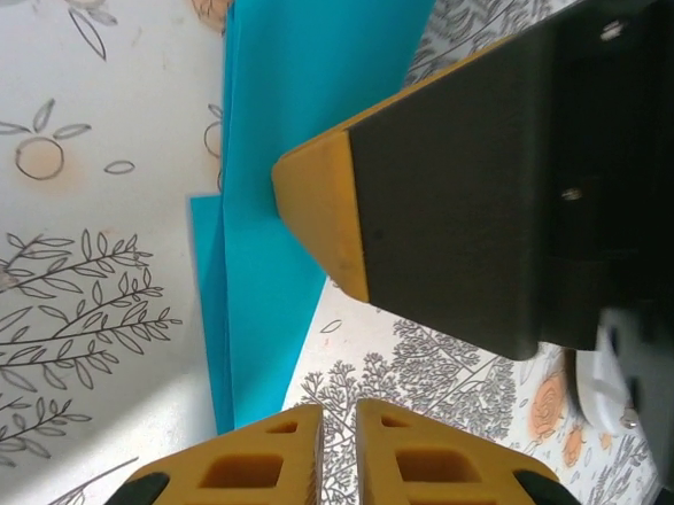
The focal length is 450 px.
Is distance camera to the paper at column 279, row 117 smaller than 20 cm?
yes
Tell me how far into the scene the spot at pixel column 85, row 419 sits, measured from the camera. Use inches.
3.8 in
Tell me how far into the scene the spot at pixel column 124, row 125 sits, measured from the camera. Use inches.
3.8 in
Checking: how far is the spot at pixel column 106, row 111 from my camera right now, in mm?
95 mm
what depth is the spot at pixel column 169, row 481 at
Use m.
0.062 m
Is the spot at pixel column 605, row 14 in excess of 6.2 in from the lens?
no
